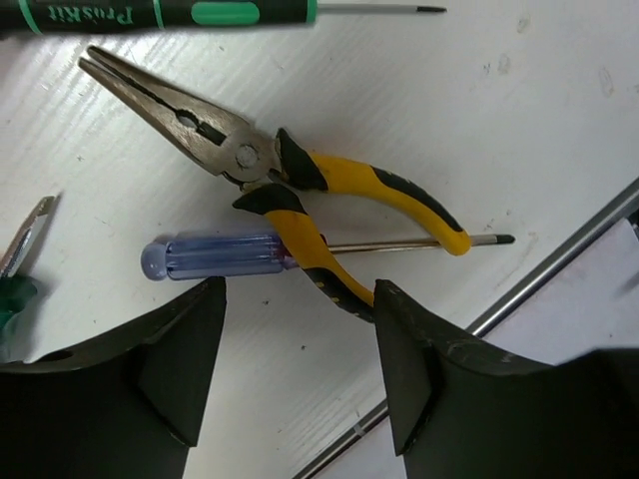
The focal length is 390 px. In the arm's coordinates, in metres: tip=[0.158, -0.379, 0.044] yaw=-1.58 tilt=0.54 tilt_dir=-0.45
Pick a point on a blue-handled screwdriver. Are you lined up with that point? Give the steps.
Blue-handled screwdriver: pixel (215, 257)
Spot straight below the gripper: (290, 269)
Gap right in the picture ≈ -0.030 m
Gap up in the picture ≈ 0.008 m
Picture right, in the arm's axes = (cos(yaw), sin(yaw)) = (cos(-1.58), sin(-1.58)) = (-0.009, -1.000)
Picture up, in the arm's axes = (-sin(yaw), cos(yaw)) = (1.000, -0.009)
Move = gap right · picture right + gap up · picture up = -0.030 · (-0.009, -1.000) + 0.008 · (1.000, -0.009) = (0.008, 0.030) m
Target = tip + move = (0.158, -0.379) + (0.008, 0.030) = (0.166, -0.349) m
Length of the move = √(0.008² + 0.030²) = 0.031 m
Lined up (within 0.02 m)? 0.031 ≥ 0.02, so no
